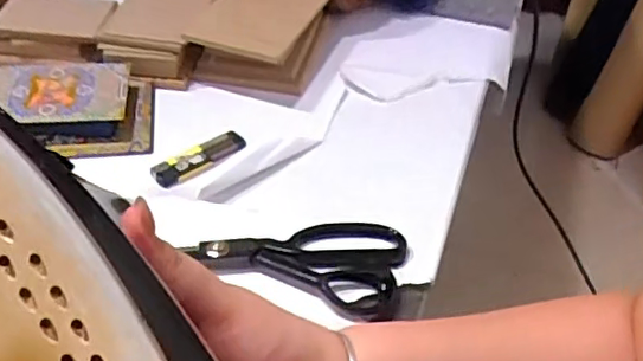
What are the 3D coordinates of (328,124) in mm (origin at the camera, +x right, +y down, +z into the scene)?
(7, -50, 619)

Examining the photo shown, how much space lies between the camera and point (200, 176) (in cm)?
54.7

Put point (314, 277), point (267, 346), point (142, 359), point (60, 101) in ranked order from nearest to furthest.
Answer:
point (142, 359) < point (267, 346) < point (314, 277) < point (60, 101)

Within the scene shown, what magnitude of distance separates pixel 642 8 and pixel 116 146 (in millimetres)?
1492

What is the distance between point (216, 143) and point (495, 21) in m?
0.38

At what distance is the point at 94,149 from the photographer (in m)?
0.56

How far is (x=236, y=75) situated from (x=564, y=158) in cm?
134.9

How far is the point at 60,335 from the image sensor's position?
0.18m

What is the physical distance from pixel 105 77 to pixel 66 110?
51mm

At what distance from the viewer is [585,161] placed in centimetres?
179.9

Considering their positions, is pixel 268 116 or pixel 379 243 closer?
pixel 379 243

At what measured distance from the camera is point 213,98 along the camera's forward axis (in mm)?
635

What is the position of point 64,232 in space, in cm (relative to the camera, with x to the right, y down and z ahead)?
(-6.7, 1.4, 18.0)

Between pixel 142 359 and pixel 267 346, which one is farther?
pixel 267 346

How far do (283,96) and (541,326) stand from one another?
338 mm

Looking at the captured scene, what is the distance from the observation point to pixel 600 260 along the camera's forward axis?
1.82m

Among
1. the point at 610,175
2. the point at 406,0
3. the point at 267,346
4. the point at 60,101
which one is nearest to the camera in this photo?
the point at 267,346

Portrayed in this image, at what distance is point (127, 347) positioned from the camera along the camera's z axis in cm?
17.8

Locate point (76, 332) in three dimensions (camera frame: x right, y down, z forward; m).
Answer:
(-0.064, 0.040, 0.180)

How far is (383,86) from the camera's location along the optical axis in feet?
2.17

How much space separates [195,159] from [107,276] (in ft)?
1.25

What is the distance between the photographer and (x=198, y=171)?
0.55 meters

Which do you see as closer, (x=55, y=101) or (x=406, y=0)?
(x=55, y=101)
